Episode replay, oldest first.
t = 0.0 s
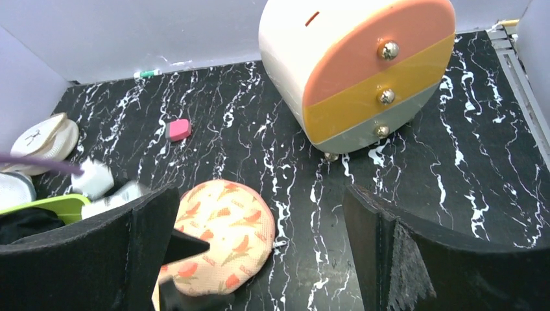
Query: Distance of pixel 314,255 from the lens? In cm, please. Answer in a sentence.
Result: The distance from the camera to pixel 314,255 is 42.4 cm.
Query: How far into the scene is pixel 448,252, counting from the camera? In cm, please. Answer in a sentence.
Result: The distance between the lens and pixel 448,252 is 6.4 cm.
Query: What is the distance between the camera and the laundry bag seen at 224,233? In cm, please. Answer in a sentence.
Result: The distance between the lens and the laundry bag seen at 224,233 is 42.0 cm.
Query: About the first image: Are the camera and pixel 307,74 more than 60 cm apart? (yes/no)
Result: no
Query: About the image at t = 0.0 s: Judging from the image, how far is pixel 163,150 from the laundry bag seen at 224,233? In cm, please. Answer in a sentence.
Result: The direct distance between pixel 163,150 and the laundry bag seen at 224,233 works out to 28.5 cm.
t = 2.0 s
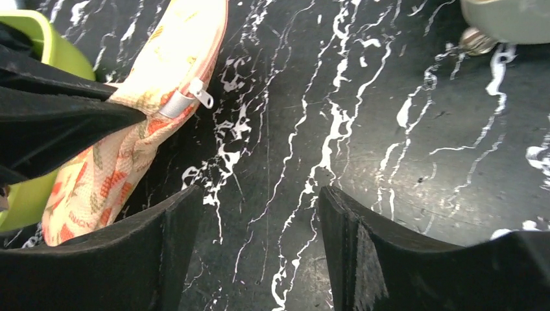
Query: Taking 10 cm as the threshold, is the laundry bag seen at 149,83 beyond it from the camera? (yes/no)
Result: yes
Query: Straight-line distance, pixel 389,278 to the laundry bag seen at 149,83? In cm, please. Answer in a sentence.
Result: The straight-line distance between pixel 389,278 and the laundry bag seen at 149,83 is 16.3 cm.
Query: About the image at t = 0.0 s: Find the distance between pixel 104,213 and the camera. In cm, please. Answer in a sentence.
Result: Pixel 104,213 lies at roughly 9.7 cm from the camera.
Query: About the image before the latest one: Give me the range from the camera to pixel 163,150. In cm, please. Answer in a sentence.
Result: Seen from the camera, pixel 163,150 lies at a depth of 61.2 cm.
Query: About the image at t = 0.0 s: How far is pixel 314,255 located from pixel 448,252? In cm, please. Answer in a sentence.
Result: Taking depth into account, pixel 314,255 and pixel 448,252 are 38.2 cm apart.
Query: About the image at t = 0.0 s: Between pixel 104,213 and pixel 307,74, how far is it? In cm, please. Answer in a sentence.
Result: Going straight from pixel 307,74 to pixel 104,213 covers 27.1 cm.
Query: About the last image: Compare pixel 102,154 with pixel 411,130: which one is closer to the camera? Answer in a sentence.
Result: Measured from the camera, the closer of pixel 102,154 and pixel 411,130 is pixel 102,154.
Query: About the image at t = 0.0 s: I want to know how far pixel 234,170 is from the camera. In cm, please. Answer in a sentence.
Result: Looking through the camera, pixel 234,170 is about 54.0 cm away.
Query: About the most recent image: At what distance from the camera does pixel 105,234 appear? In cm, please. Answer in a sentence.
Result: The z-distance from the camera to pixel 105,234 is 8.0 cm.
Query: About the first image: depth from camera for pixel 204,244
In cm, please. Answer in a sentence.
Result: The camera is separated from pixel 204,244 by 33.2 cm.
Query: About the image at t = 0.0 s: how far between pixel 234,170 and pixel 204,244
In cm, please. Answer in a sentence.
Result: Pixel 234,170 and pixel 204,244 are 22.3 cm apart.
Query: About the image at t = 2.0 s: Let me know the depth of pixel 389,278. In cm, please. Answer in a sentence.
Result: The camera's distance to pixel 389,278 comes out to 6.5 cm.
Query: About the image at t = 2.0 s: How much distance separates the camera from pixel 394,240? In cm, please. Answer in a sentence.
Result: Pixel 394,240 lies at roughly 7.4 cm from the camera.
